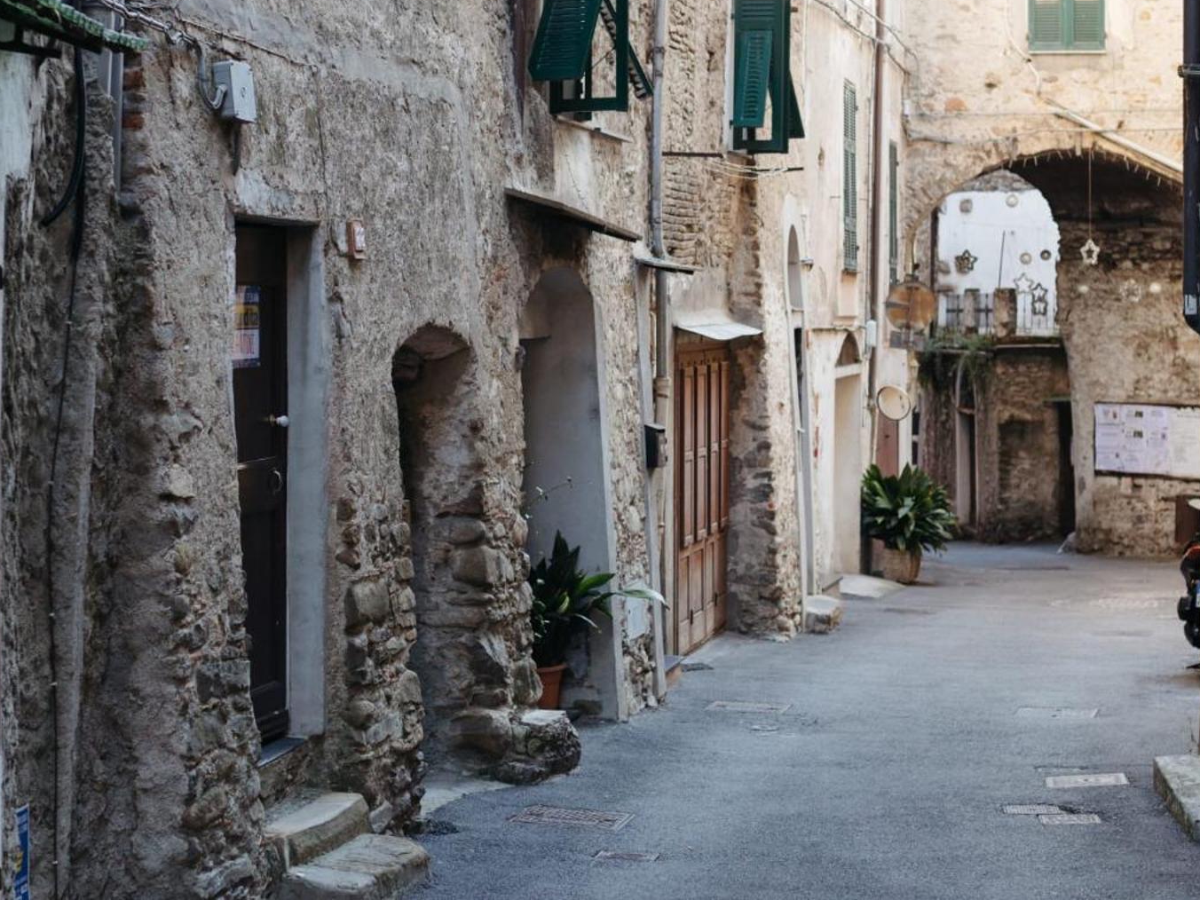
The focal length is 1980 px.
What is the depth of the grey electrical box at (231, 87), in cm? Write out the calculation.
Endpoints: (234, 59), (234, 121)
Actual size ≈ 20.8 cm
Apparent size = 121 - 59 = 62 px
Distance = focal length · actual size / apparent size = 1980 · 20.8 / 62 = 664.3 cm
